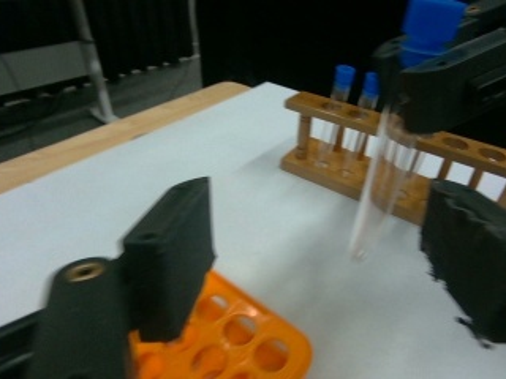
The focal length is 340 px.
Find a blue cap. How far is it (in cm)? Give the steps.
Pixel: (434, 16)
Edge pixels: (404, 30), (455, 35)
Span in the image = sqrt((455 - 404)^2 + (35 - 30)^2) = 51 px
Actual span: about 1.6 cm
Distance from the camera = focal length * actual span / span in the image = 340 * 1.6 / 51 = 10.7 cm
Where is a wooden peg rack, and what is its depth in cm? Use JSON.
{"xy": [492, 160], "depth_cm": 28.3}
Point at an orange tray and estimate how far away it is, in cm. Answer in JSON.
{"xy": [237, 343], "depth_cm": 18.7}
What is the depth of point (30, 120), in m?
1.715
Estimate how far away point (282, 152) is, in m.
0.432
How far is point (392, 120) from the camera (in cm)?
11.7
